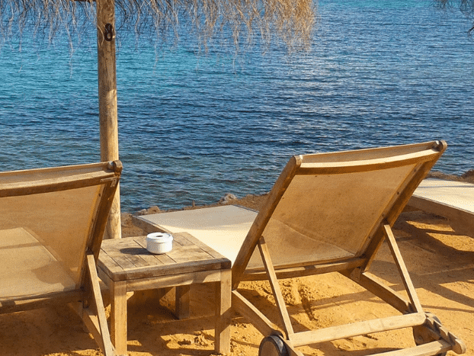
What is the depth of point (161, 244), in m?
3.225
